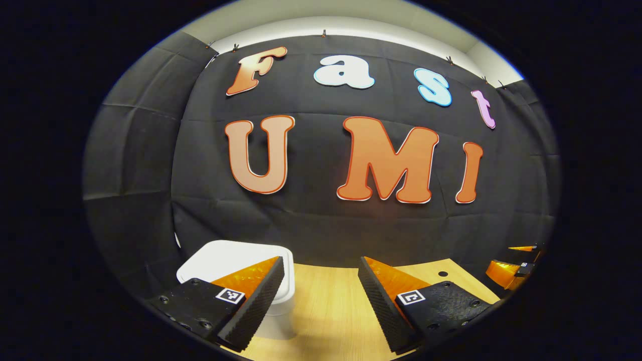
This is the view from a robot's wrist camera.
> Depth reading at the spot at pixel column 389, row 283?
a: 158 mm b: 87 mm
b
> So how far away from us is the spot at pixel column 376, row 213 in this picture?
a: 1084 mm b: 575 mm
b
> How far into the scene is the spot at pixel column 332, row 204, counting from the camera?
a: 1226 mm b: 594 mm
b
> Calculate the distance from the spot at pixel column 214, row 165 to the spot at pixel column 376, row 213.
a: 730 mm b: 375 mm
a
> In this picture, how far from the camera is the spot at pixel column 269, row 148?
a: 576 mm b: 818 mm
a
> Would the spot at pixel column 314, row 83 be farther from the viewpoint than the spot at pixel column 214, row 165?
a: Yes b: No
b
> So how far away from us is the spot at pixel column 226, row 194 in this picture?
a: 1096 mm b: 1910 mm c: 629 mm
c
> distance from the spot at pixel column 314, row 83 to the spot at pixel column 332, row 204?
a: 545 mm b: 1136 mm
a
